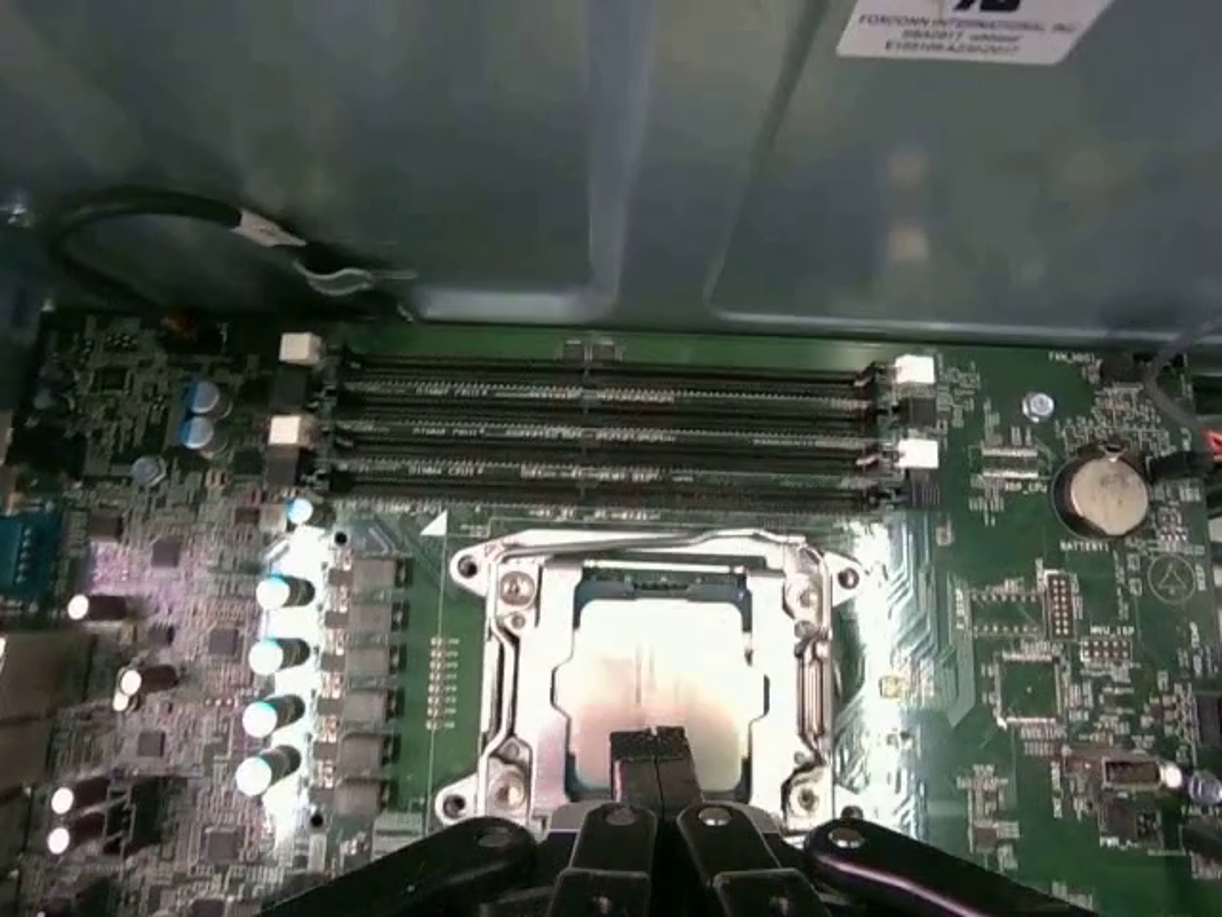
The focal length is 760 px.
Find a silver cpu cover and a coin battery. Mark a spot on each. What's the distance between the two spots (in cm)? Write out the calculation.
Silver cpu cover: pixel (531, 660), depth ≈ 17.8 cm
Coin battery: pixel (1106, 493), depth ≈ 18.9 cm
Gap in the image plane ≈ 14.8 cm
Depth gap = 18.9 - 17.8 = 1.1 cm
Distance = √(gap in the image plane² + depth gap²) = √(14.8² + 1.1²) = 14.8 cm
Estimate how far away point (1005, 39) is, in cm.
9.7
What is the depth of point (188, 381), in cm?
19.3
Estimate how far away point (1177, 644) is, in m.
0.189
